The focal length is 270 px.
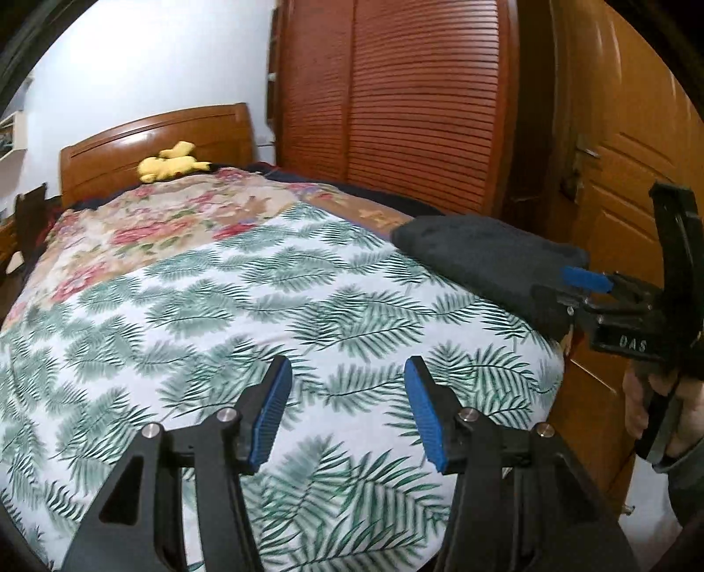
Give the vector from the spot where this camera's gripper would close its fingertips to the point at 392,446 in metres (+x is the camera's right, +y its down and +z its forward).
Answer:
(0.042, 0.113, 0.100)

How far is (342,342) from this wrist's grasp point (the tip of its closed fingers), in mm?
240

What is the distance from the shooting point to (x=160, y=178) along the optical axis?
1172mm

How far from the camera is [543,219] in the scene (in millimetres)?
905

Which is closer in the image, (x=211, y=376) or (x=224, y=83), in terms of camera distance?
(x=211, y=376)

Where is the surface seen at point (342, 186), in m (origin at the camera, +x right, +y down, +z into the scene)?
(-0.025, -0.382, 0.913)

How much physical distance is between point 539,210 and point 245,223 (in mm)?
1108

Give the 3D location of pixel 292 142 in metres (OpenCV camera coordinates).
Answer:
(-0.329, -0.881, 1.379)

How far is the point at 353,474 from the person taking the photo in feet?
0.679

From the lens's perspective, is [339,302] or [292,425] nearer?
[292,425]

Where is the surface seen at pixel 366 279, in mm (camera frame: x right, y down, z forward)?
(31, -27, 486)

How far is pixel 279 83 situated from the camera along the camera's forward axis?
125.0 centimetres

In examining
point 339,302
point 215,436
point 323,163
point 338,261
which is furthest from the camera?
point 323,163

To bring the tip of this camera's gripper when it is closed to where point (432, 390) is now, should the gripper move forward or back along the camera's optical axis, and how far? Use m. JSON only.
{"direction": "back", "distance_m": 0.033}

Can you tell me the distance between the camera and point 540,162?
71.0 centimetres

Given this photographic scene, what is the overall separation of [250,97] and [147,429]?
2.180 meters

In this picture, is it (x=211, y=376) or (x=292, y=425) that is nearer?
(x=292, y=425)

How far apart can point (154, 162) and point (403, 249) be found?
1.556 metres

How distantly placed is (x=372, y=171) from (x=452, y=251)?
68.7 cm

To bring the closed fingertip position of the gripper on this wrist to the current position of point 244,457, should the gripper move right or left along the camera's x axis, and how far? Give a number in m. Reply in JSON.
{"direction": "left", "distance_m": 0.031}

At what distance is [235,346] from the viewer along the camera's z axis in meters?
0.354

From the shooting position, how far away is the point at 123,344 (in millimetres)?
326

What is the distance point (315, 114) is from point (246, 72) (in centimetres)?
95.4

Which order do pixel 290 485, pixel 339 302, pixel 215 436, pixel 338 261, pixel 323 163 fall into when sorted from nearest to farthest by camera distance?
pixel 215 436 → pixel 290 485 → pixel 339 302 → pixel 338 261 → pixel 323 163

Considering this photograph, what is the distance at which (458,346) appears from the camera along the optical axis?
13.36 inches

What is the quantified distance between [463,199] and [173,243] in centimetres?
86.0

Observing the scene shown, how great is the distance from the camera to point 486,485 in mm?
52
